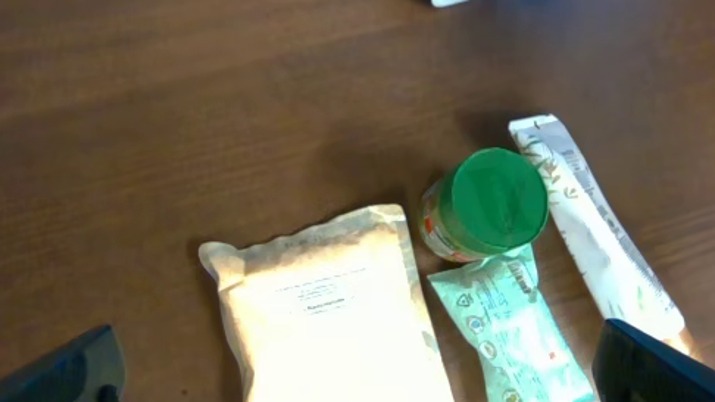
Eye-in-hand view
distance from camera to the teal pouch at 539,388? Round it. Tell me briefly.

Its depth is about 13 in.

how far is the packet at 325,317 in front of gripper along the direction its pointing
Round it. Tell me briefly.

Something like 7 in.

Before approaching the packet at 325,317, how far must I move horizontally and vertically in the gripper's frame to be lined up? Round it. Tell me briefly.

Go 1 in to the left and 6 in down.

